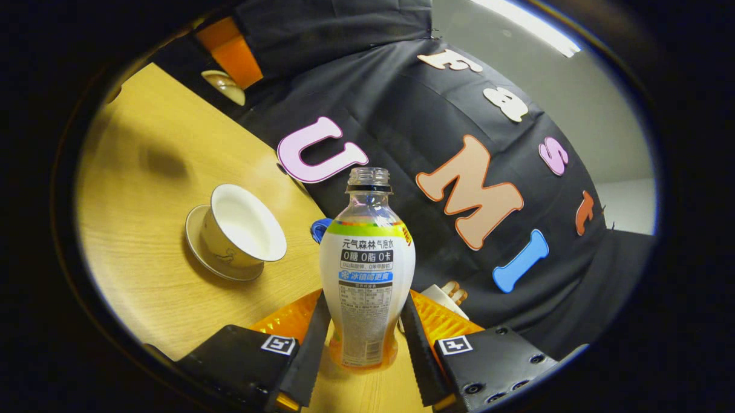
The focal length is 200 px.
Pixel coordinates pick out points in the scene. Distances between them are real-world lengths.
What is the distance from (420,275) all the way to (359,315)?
59.3 centimetres

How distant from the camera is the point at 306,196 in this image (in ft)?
2.11

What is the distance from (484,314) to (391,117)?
0.95 m

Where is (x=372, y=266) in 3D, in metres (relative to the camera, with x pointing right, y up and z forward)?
(0.002, -0.034, 0.092)

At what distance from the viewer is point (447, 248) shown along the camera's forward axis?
61.4 cm

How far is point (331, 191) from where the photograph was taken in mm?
700

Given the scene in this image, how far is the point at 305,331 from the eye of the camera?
7.5 centimetres

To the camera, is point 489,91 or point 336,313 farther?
point 489,91

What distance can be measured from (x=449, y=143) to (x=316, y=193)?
0.55 m

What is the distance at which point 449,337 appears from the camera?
68 millimetres

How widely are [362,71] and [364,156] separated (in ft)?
1.50

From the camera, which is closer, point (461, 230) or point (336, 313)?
point (336, 313)

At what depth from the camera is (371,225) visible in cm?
10.2

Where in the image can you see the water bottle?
(367, 268)

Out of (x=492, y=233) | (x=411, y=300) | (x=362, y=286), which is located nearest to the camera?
(x=362, y=286)

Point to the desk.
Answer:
(143,250)

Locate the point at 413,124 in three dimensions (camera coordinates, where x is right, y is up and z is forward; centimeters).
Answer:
(17.8, 36.0, 67.3)

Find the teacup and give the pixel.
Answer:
(243, 232)

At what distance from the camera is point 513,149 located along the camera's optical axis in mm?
614

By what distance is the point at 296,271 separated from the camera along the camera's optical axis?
0.862 ft
